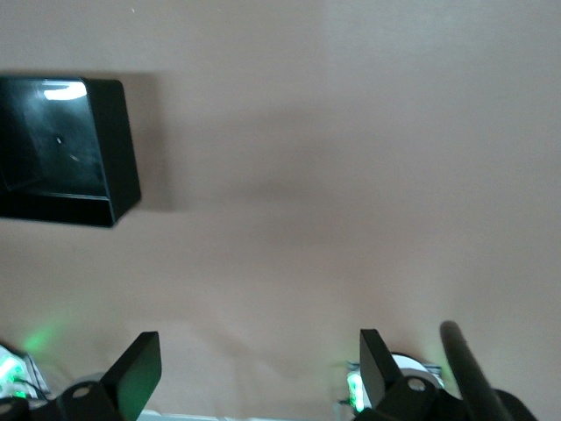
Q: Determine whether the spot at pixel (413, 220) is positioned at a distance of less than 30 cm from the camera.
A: no
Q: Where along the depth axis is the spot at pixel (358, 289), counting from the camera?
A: about 64.5 cm
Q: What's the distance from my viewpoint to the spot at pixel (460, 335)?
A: about 15.4 cm
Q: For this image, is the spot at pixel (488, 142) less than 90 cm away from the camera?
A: yes
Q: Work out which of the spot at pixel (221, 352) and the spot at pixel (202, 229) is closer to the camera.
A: the spot at pixel (202, 229)
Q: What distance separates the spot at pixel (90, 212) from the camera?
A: about 61.4 cm
